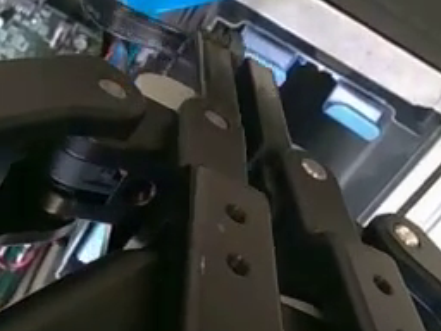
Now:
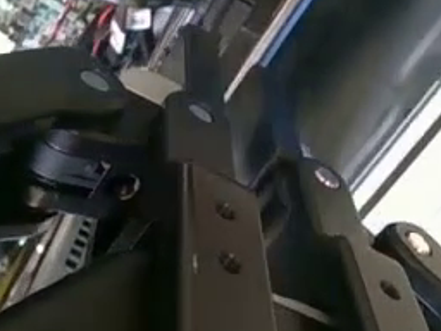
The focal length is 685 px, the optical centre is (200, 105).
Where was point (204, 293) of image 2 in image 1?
on the gripper
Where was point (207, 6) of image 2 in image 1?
hidden
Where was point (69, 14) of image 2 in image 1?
hidden
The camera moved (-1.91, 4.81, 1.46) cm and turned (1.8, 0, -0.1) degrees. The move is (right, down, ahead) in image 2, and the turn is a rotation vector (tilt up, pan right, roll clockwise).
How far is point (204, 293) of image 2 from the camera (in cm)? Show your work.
In image 1: it moves with the camera, so can't triangulate
Depth by eye ~ 7.7 cm
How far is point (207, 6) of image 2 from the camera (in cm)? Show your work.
In image 1: hidden, so can't triangulate
Depth by eye ~ 19.9 cm
